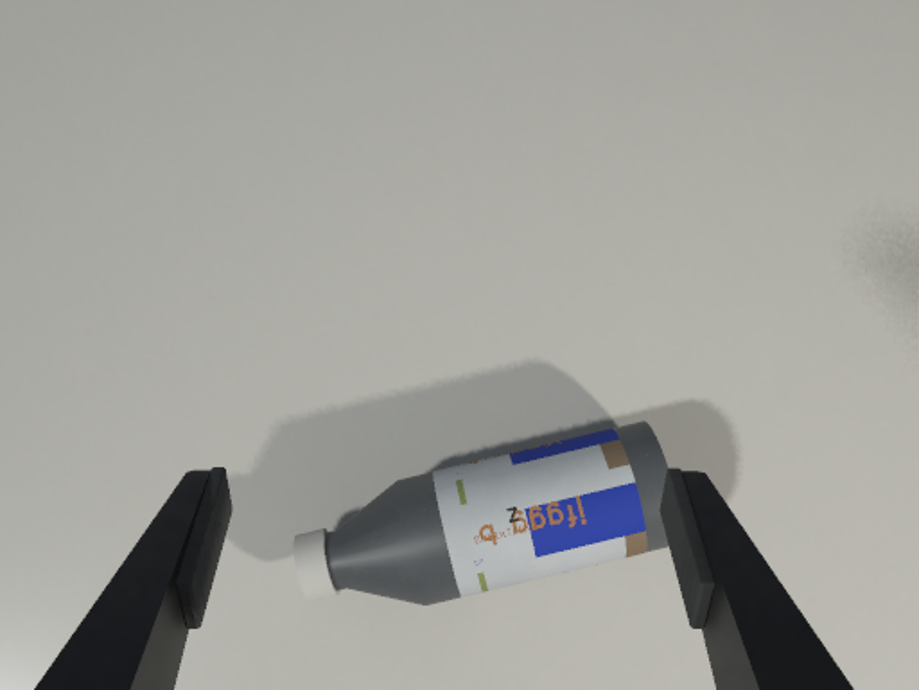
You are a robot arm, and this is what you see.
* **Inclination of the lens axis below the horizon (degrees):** 80
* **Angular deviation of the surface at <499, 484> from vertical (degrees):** 57
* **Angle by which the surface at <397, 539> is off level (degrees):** 25
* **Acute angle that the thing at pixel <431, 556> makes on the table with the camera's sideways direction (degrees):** 13
